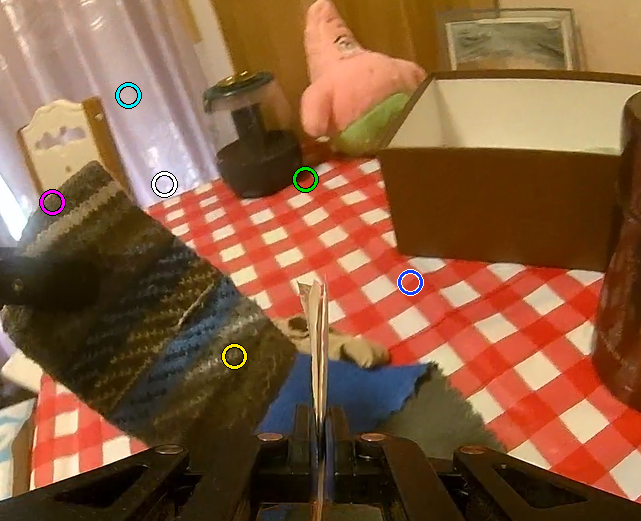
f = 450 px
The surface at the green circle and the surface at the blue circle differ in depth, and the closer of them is the surface at the blue circle.
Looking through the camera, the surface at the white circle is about 155.4 centimeters away.
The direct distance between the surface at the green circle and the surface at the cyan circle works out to 103.4 centimeters.
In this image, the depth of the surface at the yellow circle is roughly 20.3 centimeters.
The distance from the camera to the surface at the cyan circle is 136.2 centimeters.
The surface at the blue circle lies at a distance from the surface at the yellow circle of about 25.6 centimeters.
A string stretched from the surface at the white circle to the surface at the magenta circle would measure 147.0 centimeters.
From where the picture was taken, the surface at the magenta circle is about 17.2 centimeters away.
